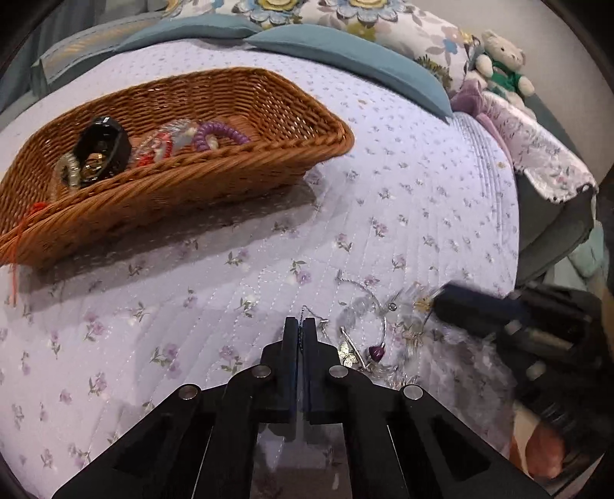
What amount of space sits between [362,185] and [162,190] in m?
0.169

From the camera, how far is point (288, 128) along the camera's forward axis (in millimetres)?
181

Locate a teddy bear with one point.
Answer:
[503, 57]

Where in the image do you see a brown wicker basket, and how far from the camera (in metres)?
(268, 161), 0.110 metres

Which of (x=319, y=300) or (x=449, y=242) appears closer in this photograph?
(x=319, y=300)

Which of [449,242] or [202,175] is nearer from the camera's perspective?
[202,175]

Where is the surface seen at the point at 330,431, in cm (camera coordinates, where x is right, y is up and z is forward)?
(1.4, -8.3, 9.4)

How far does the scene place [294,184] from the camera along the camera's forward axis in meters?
0.188

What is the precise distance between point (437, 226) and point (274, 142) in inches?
6.75

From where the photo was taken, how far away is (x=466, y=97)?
19.17 inches

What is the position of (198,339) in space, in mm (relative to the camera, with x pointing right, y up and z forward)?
(-53, -40, 110)

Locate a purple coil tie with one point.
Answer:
(219, 133)

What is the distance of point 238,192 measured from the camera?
5.80 inches

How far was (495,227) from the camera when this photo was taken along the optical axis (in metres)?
0.312

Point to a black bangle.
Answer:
[101, 147]

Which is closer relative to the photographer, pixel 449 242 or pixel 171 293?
pixel 171 293

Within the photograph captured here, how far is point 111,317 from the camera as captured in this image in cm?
10.0

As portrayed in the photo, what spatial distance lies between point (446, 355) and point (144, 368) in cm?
18.1

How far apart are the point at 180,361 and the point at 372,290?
120 mm

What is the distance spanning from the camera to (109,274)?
0.112 meters

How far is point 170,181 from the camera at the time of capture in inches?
3.52
